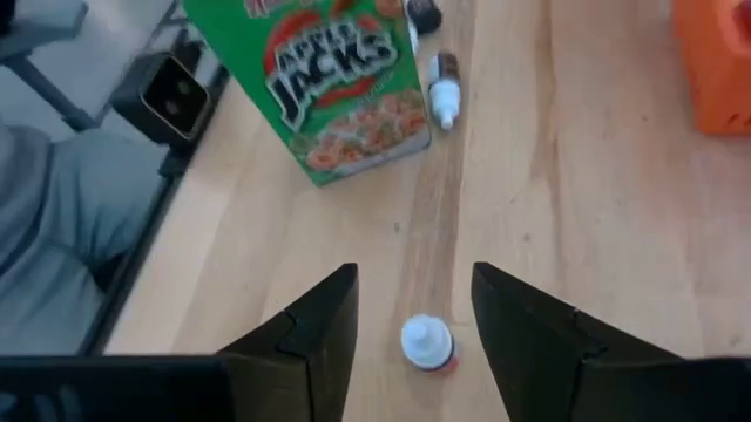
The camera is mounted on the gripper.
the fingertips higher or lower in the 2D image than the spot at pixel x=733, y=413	higher
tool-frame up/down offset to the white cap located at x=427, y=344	33 mm down
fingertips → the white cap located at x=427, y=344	35 mm
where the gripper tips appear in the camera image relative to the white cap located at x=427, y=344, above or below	above
